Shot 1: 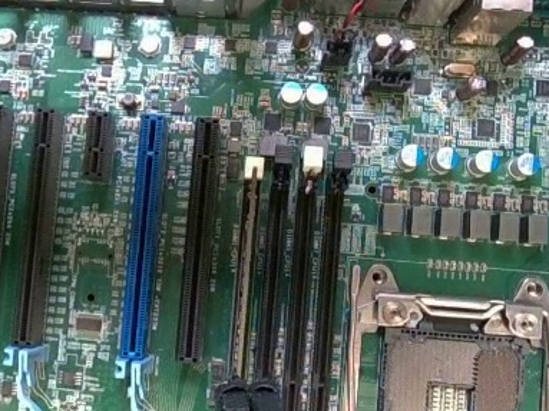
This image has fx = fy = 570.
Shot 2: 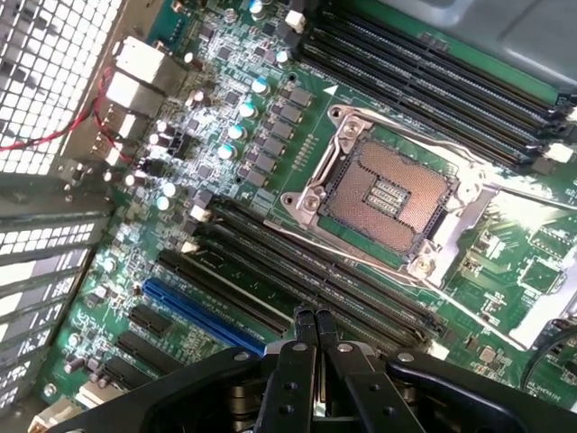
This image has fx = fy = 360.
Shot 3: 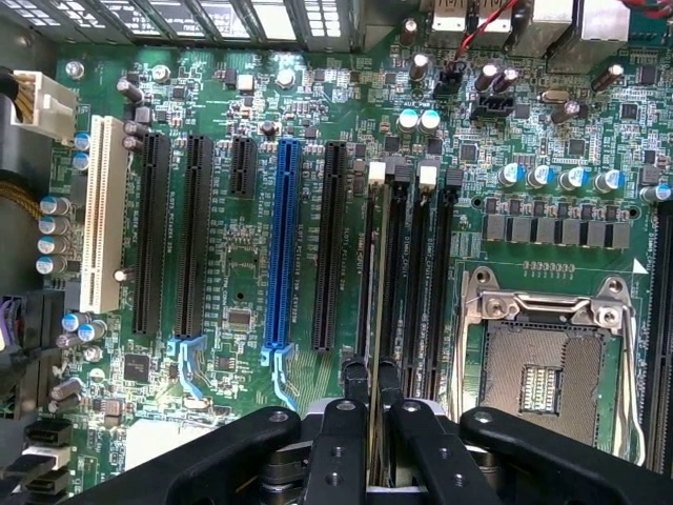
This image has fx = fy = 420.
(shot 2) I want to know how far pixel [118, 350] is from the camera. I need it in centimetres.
Depth: 23.0 cm.
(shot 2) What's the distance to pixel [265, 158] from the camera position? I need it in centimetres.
20.0 cm or so.
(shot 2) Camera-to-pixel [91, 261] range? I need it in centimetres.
Estimated at 23.0 cm.
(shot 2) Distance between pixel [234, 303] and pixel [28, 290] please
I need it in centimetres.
11.2 cm
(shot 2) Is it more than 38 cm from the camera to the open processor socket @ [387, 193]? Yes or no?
No
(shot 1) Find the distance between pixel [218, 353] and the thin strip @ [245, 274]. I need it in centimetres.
roughly 3.1 cm
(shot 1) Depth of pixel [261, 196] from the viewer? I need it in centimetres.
Estimated at 21.2 cm.
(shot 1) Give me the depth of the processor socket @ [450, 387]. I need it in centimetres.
20.8 cm from the camera.
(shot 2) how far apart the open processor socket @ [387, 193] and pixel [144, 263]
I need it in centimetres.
I'd say 15.4 cm.
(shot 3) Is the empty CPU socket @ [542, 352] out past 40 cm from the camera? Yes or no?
No
